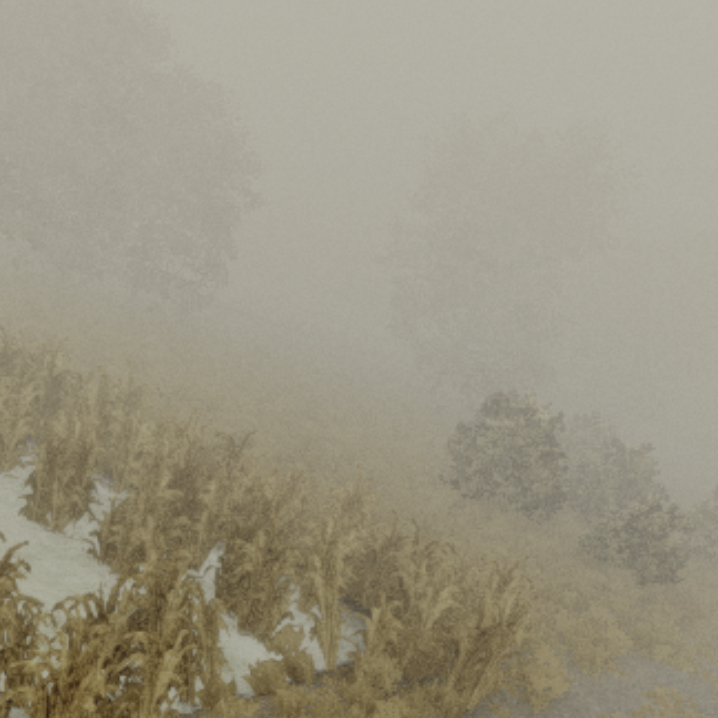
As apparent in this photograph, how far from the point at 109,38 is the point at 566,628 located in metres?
30.1

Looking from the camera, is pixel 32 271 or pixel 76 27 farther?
pixel 32 271

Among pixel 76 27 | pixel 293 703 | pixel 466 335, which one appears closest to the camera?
pixel 293 703

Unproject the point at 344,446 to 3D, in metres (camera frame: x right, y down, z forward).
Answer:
(-0.55, 3.00, 23.63)

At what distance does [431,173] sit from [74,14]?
73.1 ft

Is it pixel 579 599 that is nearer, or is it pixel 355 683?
pixel 355 683

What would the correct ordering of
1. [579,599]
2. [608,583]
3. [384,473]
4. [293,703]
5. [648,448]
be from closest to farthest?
[293,703] → [579,599] → [608,583] → [384,473] → [648,448]

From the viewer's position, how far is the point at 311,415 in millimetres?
26458

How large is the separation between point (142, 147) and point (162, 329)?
946 centimetres

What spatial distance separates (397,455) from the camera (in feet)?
85.2

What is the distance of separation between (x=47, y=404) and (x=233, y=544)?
20.7 ft

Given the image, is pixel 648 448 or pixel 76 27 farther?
pixel 76 27

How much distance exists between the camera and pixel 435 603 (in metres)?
10.3

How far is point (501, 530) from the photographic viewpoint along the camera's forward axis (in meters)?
19.5

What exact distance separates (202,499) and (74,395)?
489 cm

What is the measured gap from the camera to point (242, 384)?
93.9 ft
